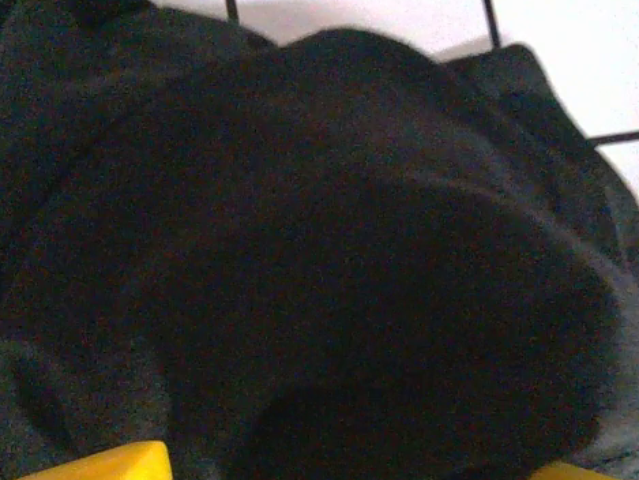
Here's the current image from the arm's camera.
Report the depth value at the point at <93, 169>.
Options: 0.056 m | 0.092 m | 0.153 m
0.153 m

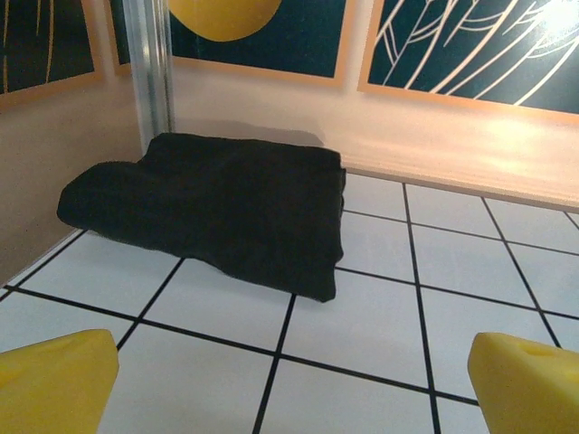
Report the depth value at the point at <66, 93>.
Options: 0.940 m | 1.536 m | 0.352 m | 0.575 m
0.352 m

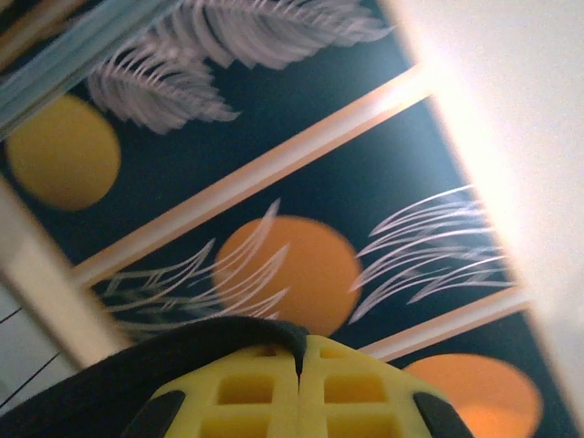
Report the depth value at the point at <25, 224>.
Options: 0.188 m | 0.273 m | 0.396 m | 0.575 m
0.575 m

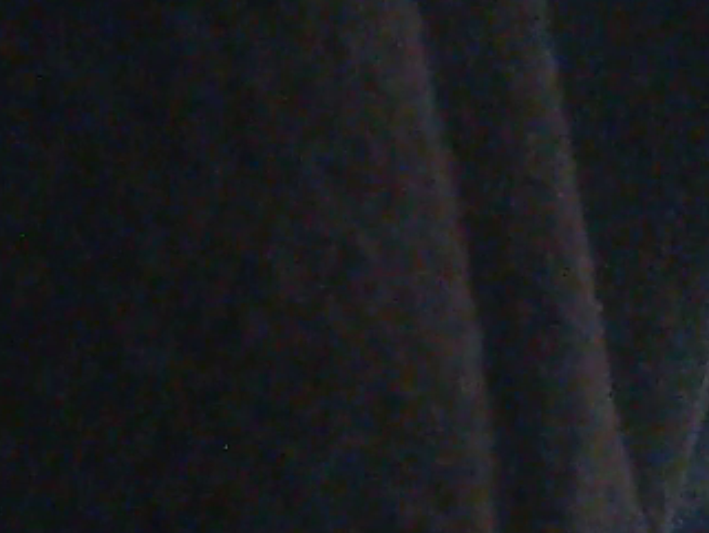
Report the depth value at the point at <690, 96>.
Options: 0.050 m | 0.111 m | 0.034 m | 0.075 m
0.111 m

